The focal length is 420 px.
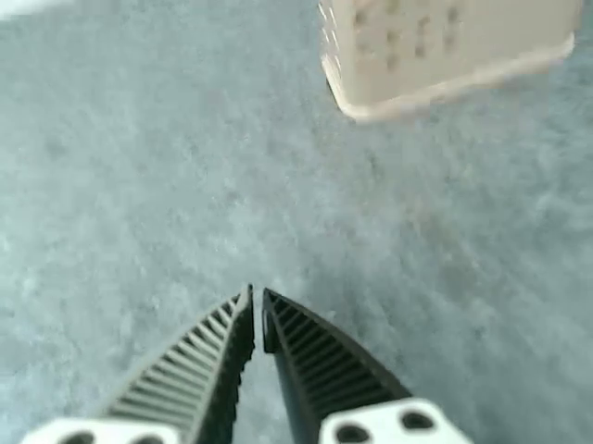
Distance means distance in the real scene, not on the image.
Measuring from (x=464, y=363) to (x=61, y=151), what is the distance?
0.262 m

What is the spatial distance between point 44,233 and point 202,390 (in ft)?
0.667

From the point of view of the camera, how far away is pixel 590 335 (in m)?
0.163

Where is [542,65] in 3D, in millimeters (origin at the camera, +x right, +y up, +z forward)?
(124, 81, 212)

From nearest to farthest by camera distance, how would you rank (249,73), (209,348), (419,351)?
(209,348)
(419,351)
(249,73)

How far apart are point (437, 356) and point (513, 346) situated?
3.0 cm

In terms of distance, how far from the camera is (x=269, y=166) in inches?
9.02

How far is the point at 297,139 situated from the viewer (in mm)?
232

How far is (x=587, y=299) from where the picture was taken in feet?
0.550

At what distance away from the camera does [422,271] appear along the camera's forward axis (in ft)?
0.609

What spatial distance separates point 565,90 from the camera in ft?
0.669

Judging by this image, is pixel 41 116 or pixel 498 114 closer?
pixel 498 114

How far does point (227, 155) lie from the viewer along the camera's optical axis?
23.8cm

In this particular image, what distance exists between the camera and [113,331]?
0.678 feet

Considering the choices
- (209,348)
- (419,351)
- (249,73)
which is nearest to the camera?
(209,348)

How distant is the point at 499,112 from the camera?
0.678ft

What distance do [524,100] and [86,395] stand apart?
0.831ft

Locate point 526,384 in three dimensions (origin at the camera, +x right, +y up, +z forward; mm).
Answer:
(88, -61, 161)

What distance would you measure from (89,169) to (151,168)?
0.043 meters

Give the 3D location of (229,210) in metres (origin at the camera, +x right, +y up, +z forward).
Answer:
(-0.036, 0.008, 0.222)

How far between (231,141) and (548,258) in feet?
0.558

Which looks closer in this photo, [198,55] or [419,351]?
[419,351]
